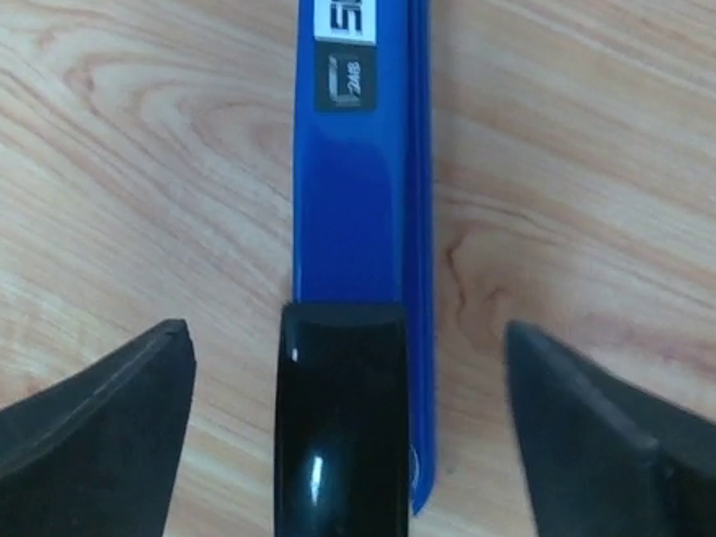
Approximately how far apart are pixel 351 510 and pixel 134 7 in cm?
14.3

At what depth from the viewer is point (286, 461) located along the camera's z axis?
0.140m

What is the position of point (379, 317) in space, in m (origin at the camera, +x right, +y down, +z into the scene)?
(0.004, 0.010, 0.139)

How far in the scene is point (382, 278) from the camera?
14.2cm

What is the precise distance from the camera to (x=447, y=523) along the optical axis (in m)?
0.198

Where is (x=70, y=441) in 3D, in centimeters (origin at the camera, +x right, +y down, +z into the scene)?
(-3.5, 2.1, 8.5)

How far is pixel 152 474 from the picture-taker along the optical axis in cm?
11.3

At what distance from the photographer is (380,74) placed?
0.145m

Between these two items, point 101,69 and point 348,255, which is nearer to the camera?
point 348,255

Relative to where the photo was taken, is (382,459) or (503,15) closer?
(382,459)

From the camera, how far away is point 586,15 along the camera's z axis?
0.580ft

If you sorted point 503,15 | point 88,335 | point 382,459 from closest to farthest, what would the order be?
1. point 382,459
2. point 503,15
3. point 88,335

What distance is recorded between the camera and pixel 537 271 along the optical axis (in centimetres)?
18.6

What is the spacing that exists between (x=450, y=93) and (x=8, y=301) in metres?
0.141

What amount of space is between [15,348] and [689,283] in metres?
0.190

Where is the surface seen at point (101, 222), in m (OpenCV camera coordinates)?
(-0.073, -0.013, 0.199)

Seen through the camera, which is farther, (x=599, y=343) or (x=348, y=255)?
(x=599, y=343)

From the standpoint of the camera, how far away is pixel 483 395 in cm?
19.2

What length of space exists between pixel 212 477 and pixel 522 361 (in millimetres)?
111

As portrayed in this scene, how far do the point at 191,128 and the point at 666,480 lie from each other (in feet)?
0.510

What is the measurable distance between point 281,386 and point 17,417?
2.25 inches

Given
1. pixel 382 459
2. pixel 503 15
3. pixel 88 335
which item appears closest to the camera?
pixel 382 459

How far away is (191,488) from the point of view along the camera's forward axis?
0.206 m
